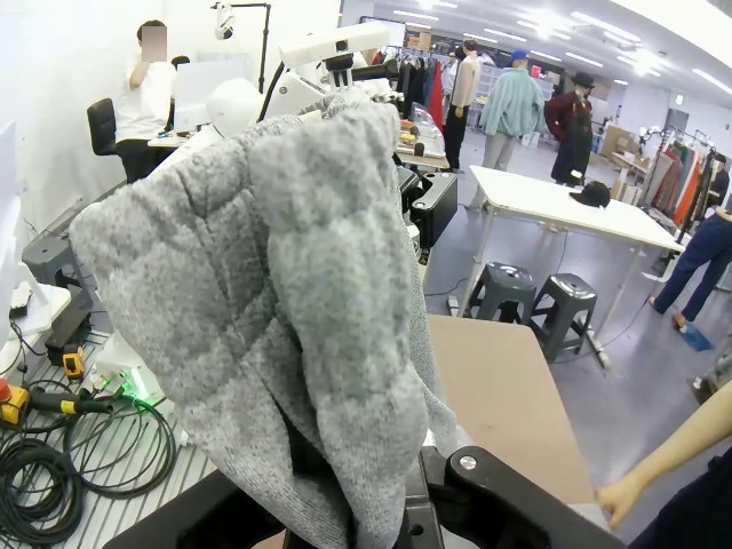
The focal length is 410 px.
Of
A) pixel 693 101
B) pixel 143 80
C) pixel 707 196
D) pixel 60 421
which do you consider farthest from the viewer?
pixel 693 101

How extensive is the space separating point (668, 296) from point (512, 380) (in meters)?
2.763

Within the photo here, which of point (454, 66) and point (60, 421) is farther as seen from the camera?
point (454, 66)

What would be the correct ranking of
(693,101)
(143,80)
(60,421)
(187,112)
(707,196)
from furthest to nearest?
(693,101)
(707,196)
(143,80)
(187,112)
(60,421)

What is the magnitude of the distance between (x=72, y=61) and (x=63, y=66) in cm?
11.5

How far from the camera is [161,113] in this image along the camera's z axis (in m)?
2.298

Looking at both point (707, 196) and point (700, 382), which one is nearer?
point (700, 382)

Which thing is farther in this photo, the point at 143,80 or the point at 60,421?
the point at 143,80

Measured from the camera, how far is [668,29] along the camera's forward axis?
2747 mm

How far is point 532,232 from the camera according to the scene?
3486 millimetres

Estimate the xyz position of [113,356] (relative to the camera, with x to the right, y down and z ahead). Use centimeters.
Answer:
(-51.1, 14.0, 72.1)

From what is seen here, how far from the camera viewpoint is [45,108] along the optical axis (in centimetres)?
205.9

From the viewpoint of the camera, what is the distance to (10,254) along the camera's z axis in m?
0.679

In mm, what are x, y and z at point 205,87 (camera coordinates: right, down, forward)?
(-817, -1011, 1819)

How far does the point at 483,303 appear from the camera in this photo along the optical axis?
1746 millimetres

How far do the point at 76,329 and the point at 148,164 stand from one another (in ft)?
6.460

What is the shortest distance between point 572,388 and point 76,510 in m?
2.158

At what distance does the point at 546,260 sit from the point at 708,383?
1566mm

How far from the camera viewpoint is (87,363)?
792 mm

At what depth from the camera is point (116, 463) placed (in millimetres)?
618

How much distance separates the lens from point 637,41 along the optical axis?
385.2 cm

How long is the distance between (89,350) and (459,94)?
15.010 feet

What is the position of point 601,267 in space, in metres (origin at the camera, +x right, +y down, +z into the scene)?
(2.056, -0.174, 3.224)
